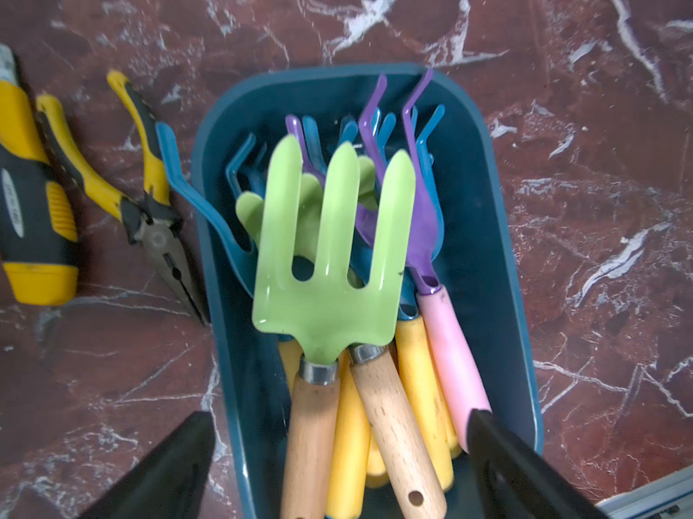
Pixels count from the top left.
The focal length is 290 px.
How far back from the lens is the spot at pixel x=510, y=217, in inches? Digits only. 9.8
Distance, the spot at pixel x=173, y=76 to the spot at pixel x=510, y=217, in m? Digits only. 0.279
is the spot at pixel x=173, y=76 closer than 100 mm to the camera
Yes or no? no
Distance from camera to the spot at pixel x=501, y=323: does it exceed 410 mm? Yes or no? no
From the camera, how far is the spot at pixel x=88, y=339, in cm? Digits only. 18.3
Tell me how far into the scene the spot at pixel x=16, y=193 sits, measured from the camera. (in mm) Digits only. 162
